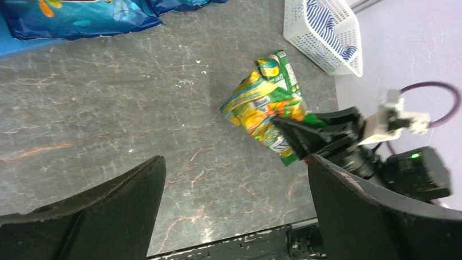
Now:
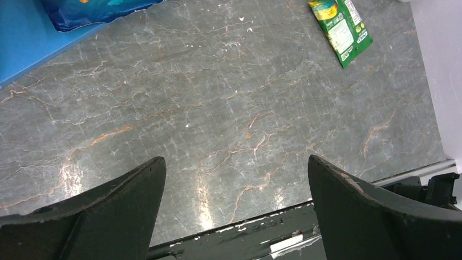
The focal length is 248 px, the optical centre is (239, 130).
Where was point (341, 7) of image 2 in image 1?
[283, 69]
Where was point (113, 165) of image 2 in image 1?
[41, 182]
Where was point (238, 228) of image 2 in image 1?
[165, 259]
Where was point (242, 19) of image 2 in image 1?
[198, 62]
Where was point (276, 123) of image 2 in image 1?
[215, 159]
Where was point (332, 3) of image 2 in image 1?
[276, 65]
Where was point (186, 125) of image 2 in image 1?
[130, 150]
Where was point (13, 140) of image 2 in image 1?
out of view
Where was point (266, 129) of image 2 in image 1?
[205, 164]
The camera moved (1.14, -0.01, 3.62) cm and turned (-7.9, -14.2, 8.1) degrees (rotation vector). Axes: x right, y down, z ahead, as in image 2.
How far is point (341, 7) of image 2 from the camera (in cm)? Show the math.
Same point in image 1: (283, 69)
Lens distortion: small
Without the rotation = (283, 69) rotated by (7.9, 14.2, -8.1) degrees = (341, 14)
Parallax in y = 14 - 7 = 7 px, too small to triangulate
Estimated depth ~ 53.8 cm
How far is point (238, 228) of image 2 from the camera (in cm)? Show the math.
Same point in image 1: (165, 259)
Lens distortion: small
Without the rotation = (165, 259) rotated by (7.9, 14.2, -8.1) degrees = (246, 219)
Parallax in y = 219 - 228 = -9 px, too small to triangulate
Estimated depth ~ 38.8 cm
